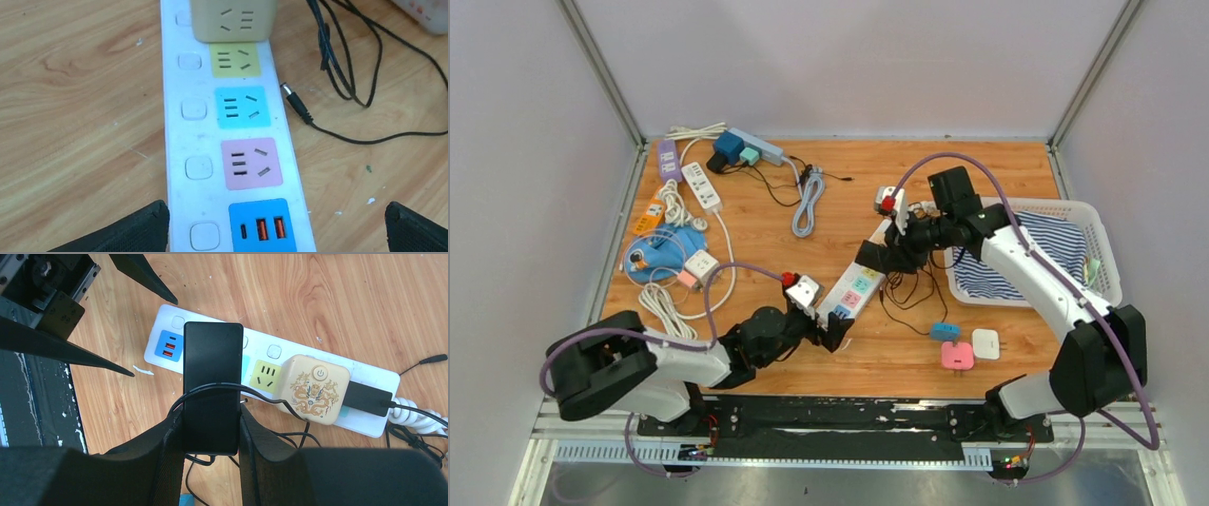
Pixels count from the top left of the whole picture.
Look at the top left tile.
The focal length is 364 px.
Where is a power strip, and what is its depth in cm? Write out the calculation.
Location: (177, 137)
Edges: (165, 140), (290, 134)
Size in pixels = √((290 − 165)² + (140 − 134)²) = 125 px
Physical size ≈ 7.7 cm
Depth = focal length × physical size ÷ size in pixels = 364 × 7.7 ÷ 125 = 22.4 cm
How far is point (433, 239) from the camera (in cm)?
10.3
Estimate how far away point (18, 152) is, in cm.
23.2
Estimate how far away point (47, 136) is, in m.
0.240
